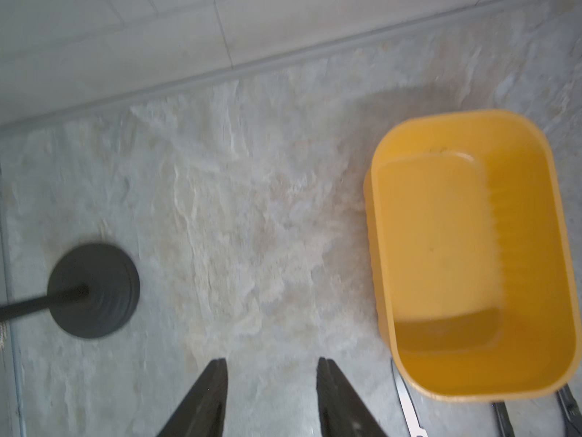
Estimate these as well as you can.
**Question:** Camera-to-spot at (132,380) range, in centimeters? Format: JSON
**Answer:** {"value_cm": 27.6}

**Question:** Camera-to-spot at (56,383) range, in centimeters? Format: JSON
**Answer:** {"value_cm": 27.4}

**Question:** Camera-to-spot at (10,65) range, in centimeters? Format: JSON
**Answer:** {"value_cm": 24.5}

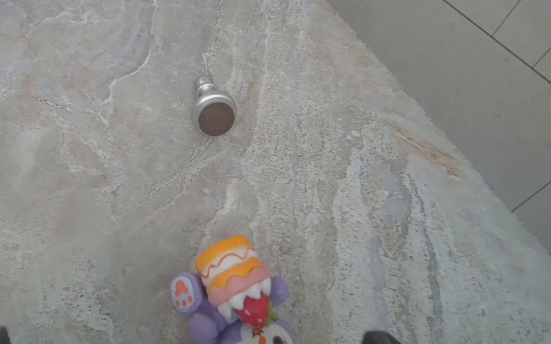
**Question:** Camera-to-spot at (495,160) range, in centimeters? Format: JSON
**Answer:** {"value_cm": 35.2}

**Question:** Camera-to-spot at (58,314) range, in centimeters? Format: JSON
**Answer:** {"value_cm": 15.5}

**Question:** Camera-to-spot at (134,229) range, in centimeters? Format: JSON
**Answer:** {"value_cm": 19.0}

